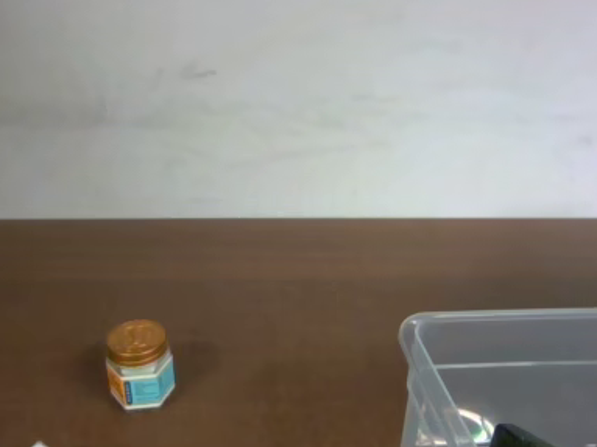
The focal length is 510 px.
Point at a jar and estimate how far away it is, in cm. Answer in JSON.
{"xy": [139, 355], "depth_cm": 32.3}
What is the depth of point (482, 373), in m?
0.284
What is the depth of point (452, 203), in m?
0.624
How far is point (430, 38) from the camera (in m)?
0.534
